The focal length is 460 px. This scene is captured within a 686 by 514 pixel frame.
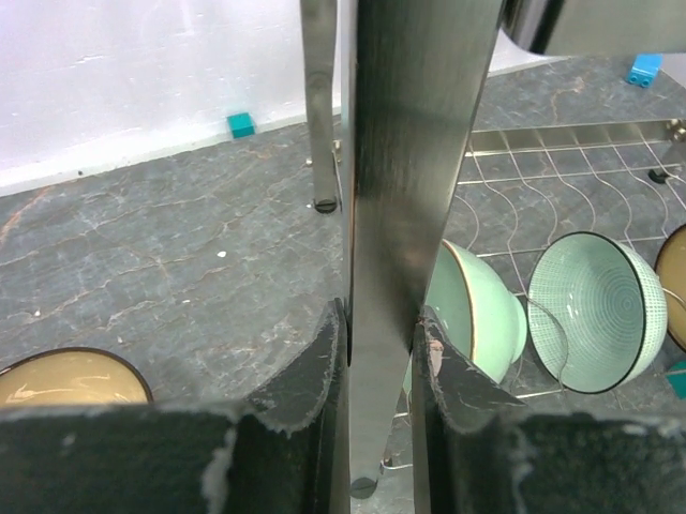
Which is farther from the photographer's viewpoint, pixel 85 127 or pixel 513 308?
pixel 85 127

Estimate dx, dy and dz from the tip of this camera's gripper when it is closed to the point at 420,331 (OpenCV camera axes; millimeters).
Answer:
(6, 0, -31)

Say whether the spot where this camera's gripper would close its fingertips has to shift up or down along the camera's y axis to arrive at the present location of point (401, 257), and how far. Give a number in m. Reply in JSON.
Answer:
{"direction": "up", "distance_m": 0.019}

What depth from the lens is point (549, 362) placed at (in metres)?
0.359

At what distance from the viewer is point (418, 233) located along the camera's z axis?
9.2 centimetres

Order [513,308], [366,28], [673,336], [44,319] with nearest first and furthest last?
1. [366,28]
2. [513,308]
3. [673,336]
4. [44,319]

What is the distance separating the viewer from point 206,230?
46.6cm

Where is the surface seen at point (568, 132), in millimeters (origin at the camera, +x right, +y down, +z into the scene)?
(262, -145, 514)

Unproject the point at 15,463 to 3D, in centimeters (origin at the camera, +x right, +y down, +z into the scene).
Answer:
(-2.2, 1.4, 3.4)

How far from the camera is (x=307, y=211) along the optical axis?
47.6 centimetres

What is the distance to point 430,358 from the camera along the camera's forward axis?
0.097 m

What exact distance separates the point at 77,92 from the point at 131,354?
0.265 m

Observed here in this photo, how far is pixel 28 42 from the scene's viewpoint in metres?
0.427

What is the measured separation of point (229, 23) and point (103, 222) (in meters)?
0.232

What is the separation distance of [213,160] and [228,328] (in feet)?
0.671

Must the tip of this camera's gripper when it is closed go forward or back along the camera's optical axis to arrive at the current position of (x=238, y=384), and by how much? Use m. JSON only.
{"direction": "forward", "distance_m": 0.230}

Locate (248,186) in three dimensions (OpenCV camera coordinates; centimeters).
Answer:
(-9.7, -7.3, 49.7)

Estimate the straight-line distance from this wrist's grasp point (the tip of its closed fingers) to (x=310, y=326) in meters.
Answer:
0.263

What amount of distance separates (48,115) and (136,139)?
80 mm

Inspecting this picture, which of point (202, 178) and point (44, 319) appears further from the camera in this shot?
point (202, 178)

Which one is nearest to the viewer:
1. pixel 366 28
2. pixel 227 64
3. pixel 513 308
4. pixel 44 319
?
pixel 366 28

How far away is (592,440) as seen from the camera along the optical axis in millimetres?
31

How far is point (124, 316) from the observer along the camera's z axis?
416 millimetres

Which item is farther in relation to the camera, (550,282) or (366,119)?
(550,282)

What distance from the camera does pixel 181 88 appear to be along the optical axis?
1.662 feet

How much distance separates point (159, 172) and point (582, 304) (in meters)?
0.431

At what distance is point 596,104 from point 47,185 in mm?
641
